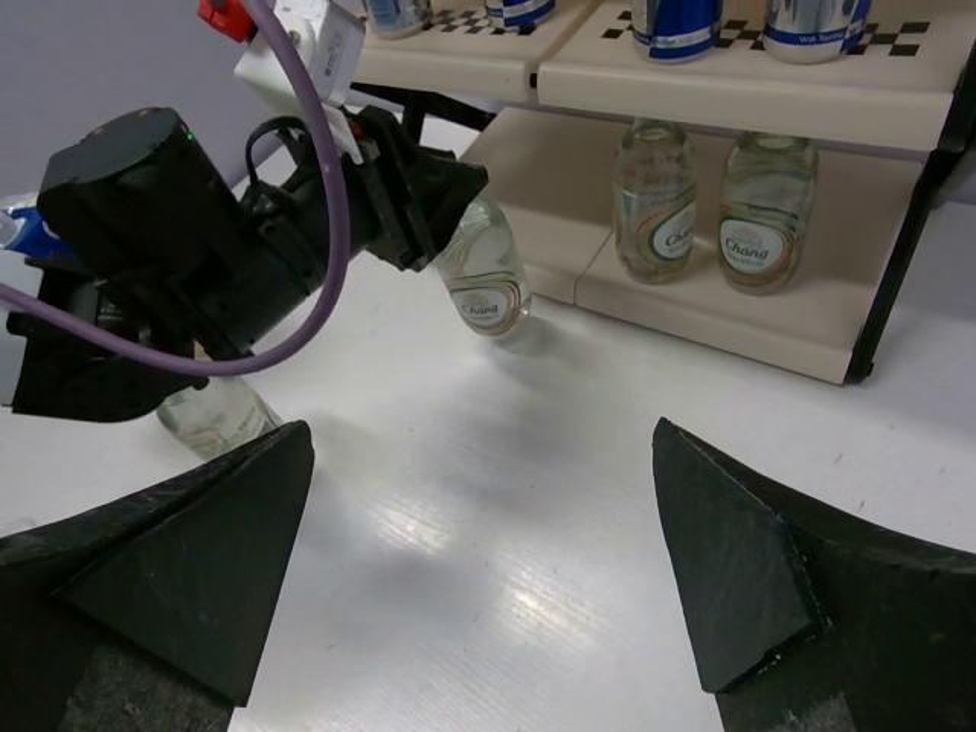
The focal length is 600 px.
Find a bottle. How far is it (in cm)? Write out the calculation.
Location: (770, 168)
Edge pixels: (721, 208), (809, 219)
Apparent size = √((809 - 721)² + (219 - 208)²) = 89 px
Actual size ≈ 6.4 cm
Depth = focal length × actual size / apparent size = 600 × 6.4 / 89 = 43.1 cm
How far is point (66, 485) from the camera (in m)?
0.579
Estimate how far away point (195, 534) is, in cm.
9.5
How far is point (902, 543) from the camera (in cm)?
7.7
